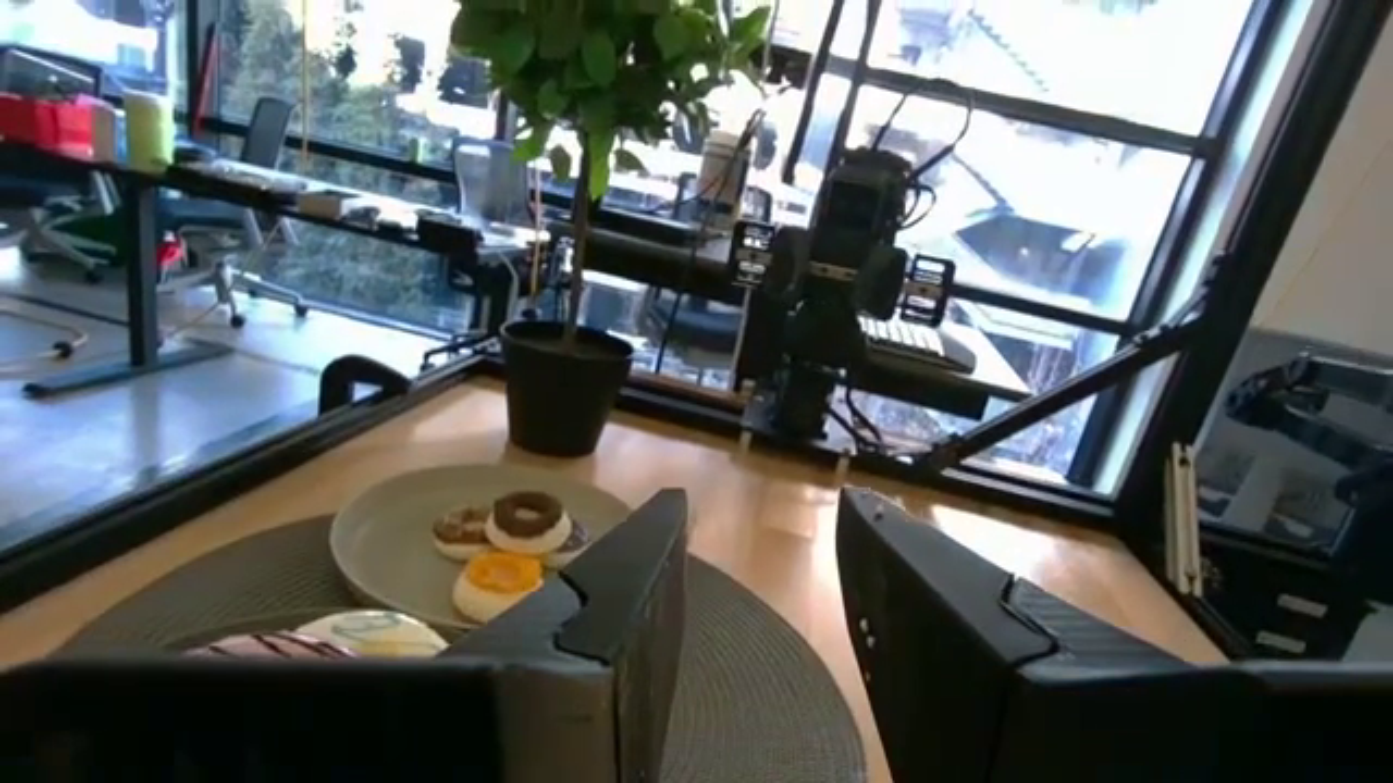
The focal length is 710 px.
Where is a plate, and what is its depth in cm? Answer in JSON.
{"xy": [399, 575], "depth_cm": 40.5}
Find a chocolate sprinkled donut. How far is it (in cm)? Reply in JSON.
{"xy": [529, 512], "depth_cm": 43.5}
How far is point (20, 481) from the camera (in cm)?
189.3
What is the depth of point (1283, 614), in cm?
72.5
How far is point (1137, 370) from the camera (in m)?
0.692
